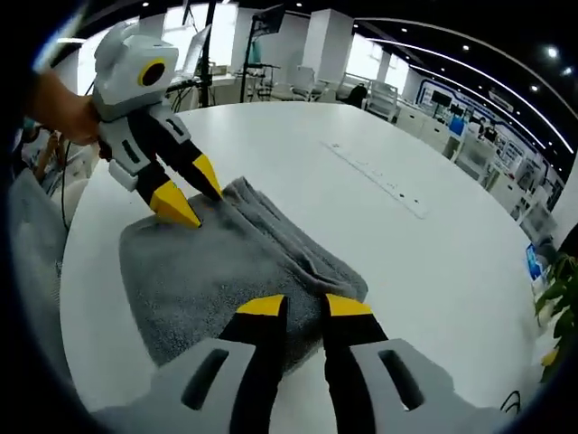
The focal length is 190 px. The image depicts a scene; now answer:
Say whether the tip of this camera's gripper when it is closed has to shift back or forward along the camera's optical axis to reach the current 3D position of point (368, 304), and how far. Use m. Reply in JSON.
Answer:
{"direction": "forward", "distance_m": 0.037}

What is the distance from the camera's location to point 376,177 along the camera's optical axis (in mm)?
351

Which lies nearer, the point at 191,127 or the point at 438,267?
the point at 438,267

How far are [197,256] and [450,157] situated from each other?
2.873 m

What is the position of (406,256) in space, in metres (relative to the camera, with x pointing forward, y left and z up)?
(0.216, -0.139, -0.059)

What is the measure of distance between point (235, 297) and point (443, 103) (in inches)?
229.56

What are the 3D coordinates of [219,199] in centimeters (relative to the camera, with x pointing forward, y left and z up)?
(18.3, 8.0, 1.2)

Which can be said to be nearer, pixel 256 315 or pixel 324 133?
pixel 256 315

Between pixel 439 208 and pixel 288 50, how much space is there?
5.142m

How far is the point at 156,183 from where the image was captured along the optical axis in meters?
0.122

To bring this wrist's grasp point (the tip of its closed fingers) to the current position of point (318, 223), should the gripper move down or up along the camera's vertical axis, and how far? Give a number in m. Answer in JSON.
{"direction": "up", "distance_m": 0.039}

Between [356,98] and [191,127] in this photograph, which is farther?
[356,98]

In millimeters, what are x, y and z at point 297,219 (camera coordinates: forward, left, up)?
(236, 2, -10)

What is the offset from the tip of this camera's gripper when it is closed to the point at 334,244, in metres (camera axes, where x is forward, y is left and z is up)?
(0.088, -0.029, 0.017)

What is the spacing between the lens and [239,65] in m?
3.348

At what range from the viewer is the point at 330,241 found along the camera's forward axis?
218 mm

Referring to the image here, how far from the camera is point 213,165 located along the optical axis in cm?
30.0

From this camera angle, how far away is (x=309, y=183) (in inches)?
11.72

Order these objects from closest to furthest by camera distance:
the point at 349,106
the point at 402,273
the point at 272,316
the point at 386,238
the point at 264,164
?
the point at 272,316
the point at 402,273
the point at 386,238
the point at 264,164
the point at 349,106

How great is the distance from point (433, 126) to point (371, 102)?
98.0 cm

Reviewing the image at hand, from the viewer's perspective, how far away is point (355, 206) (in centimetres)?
27.3

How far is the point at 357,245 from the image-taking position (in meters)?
0.219

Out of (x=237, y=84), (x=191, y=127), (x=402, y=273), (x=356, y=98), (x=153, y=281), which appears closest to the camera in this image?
(x=153, y=281)

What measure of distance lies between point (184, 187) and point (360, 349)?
0.941 feet

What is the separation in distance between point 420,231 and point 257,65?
1.912 m

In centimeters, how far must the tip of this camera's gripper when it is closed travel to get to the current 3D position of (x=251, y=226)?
8.0

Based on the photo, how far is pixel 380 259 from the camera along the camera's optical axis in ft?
0.684
